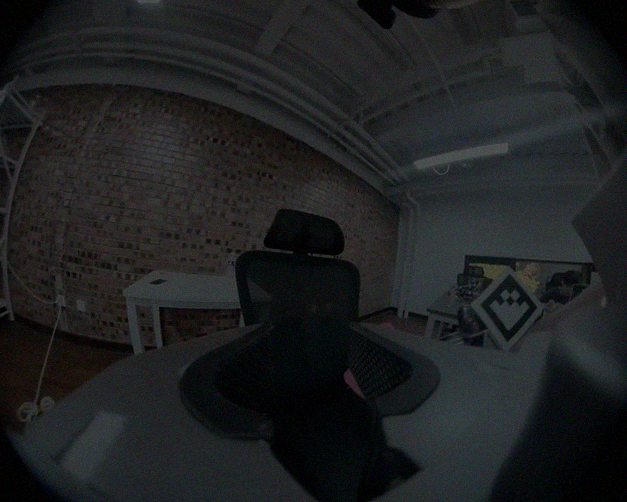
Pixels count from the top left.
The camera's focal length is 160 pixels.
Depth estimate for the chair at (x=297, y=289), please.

~0.5 m

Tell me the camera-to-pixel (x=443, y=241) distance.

~2.4 m

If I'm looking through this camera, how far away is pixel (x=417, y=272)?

~2.7 m

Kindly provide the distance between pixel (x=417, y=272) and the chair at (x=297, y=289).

~3.0 m

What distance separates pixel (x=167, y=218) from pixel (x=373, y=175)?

~2.9 m

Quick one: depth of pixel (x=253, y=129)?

~1.2 m

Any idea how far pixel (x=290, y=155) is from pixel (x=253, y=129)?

~0.5 m

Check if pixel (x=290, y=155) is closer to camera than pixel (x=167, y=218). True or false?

False

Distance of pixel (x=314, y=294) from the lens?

~0.6 m

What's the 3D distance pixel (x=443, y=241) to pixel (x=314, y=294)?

~3.1 m

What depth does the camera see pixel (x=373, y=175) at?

~2.5 m

